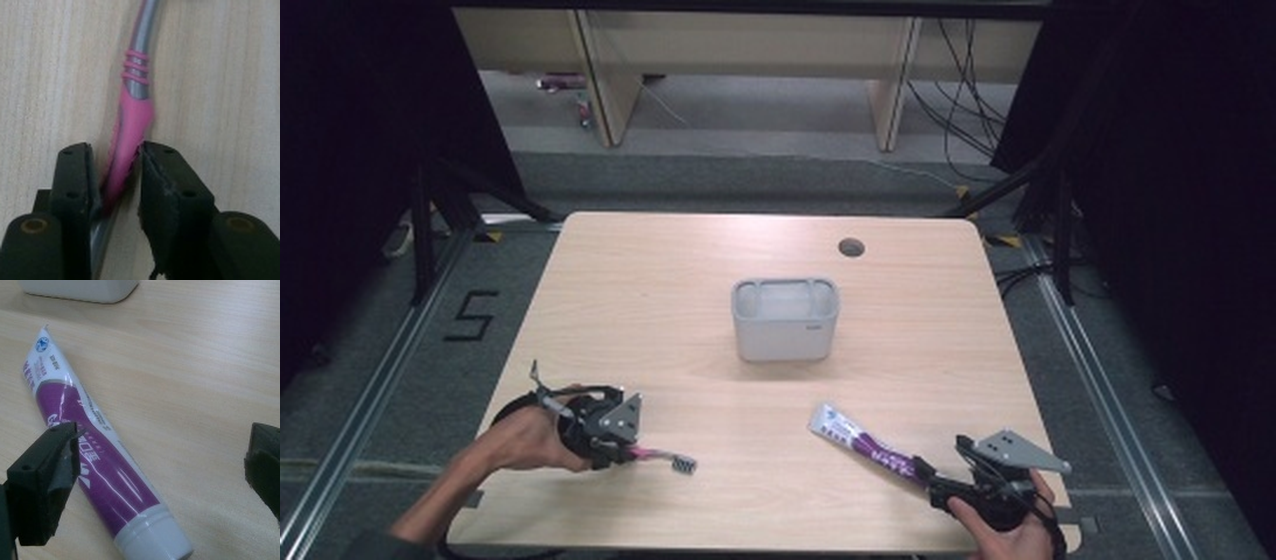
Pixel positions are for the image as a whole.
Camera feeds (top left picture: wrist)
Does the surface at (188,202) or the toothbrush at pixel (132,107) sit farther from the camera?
The toothbrush at pixel (132,107) is further away.
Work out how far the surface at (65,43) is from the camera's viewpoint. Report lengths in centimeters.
11.3 centimeters or so.
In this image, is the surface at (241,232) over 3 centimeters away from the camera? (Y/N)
Y.
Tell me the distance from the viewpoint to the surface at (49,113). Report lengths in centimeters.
I'd say 11.3 centimeters.
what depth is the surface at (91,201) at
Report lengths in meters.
It's about 0.074 meters away.
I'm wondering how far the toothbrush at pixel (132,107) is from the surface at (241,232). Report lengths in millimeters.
Roughly 56 millimeters.
